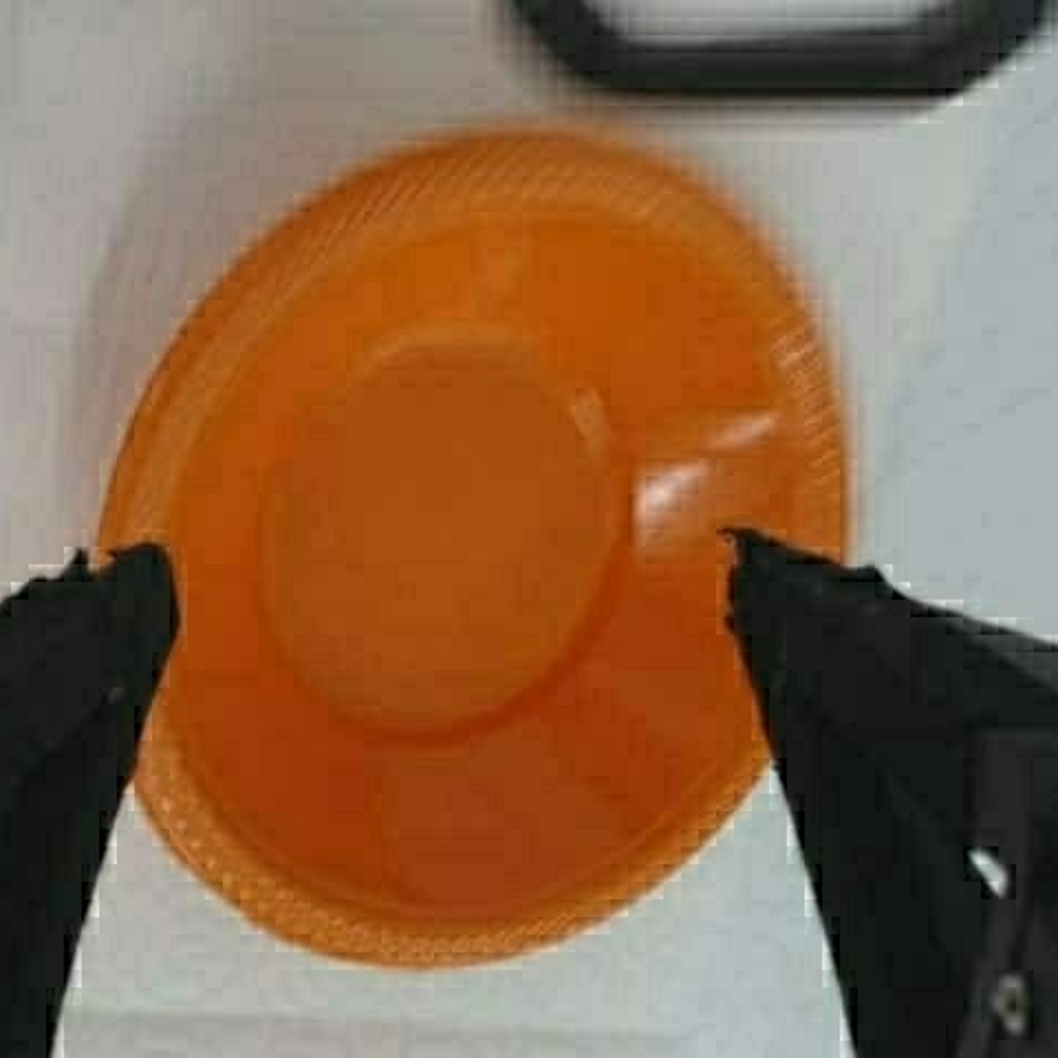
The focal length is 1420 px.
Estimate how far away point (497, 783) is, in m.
0.327
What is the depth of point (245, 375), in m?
0.283
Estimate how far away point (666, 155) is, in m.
0.314
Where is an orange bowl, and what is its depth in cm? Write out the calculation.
Position in the image: (446, 446)
Edge pixels: (318, 948), (611, 144)
Size in the image = sqrt((611 - 318)^2 + (948 - 144)^2) = 856 px
Physical size: about 18.1 cm
Distance = focal length * physical size / size in the image = 1420 * 18.1 / 856 = 30.0 cm
